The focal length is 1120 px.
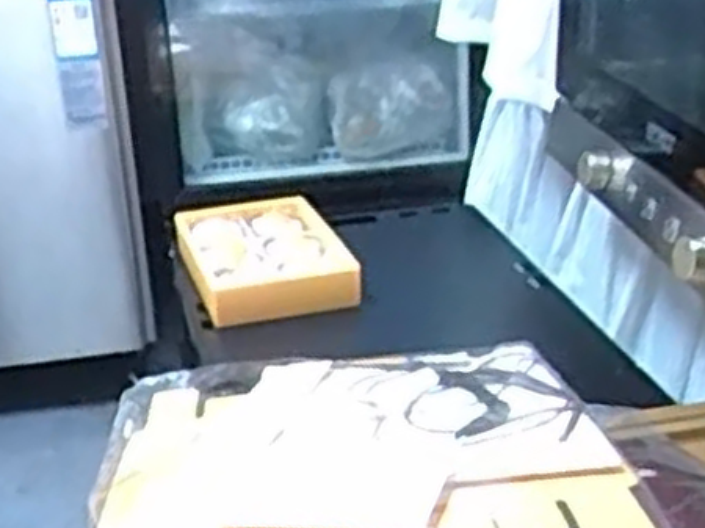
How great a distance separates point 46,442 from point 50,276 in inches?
12.08

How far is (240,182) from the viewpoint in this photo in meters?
2.07

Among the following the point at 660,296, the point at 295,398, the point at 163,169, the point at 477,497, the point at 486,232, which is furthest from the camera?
the point at 163,169

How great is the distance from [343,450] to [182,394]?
0.875 feet

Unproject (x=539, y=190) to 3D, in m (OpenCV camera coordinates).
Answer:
(0.278, -0.110, 1.690)

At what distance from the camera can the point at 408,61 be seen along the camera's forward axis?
2080 millimetres

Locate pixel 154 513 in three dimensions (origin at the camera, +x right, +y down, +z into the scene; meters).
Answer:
(-0.156, 0.196, 0.874)

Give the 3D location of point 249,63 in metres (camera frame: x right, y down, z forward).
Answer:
(-0.236, -0.462, 2.562)

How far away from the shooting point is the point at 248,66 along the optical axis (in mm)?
2565

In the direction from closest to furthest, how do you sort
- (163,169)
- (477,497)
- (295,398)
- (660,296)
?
(477,497) < (295,398) < (660,296) < (163,169)

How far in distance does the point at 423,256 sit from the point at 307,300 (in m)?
0.27

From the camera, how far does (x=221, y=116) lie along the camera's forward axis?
2130 millimetres

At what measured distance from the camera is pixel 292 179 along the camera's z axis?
2.10 metres

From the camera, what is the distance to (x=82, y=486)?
1.88 metres

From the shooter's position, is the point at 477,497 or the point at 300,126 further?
the point at 300,126

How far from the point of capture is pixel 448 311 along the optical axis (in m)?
1.45

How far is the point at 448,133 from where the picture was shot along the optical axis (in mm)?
2049

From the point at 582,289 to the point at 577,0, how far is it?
0.81 meters

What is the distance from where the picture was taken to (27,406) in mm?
2063

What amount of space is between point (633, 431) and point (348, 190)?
1116mm

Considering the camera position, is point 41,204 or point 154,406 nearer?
point 154,406

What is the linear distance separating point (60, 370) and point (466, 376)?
1.14 metres

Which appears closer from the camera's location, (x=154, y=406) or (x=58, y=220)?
(x=154, y=406)
